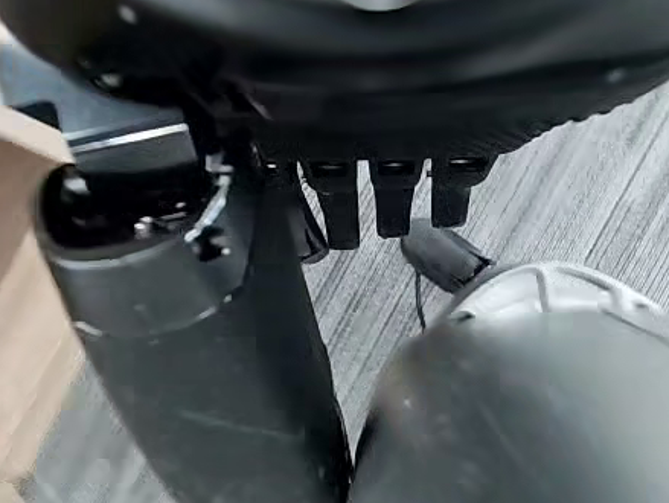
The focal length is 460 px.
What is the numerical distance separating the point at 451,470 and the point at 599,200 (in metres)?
0.595

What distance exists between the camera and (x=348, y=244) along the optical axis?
158mm

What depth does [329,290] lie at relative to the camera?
1.938 ft

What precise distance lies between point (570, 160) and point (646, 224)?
12.1 centimetres

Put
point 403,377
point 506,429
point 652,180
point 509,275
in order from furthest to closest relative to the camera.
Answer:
point 652,180 → point 509,275 → point 403,377 → point 506,429

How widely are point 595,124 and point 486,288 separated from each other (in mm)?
534

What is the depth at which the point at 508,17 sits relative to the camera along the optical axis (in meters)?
0.042

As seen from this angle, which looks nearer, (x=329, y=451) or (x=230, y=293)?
(x=230, y=293)

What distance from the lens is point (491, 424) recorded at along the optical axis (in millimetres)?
68

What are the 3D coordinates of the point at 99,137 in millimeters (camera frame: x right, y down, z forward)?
(-23, -11, 48)

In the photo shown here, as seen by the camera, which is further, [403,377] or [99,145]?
[403,377]

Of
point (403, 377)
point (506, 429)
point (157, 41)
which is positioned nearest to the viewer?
point (157, 41)

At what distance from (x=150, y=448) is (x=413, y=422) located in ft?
0.141

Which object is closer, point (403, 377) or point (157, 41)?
point (157, 41)

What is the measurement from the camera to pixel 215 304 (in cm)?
5.3

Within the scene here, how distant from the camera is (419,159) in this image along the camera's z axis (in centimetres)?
6.8

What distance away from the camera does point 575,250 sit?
1.839 feet

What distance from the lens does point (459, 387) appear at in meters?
0.075

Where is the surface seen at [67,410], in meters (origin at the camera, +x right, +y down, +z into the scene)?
(-0.348, 0.209, 0.607)

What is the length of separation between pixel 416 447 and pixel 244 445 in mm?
28

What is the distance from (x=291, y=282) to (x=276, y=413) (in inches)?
0.76

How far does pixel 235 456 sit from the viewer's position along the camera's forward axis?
0.069 m

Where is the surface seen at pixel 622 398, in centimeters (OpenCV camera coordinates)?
(3.7, 1.9, 5.7)
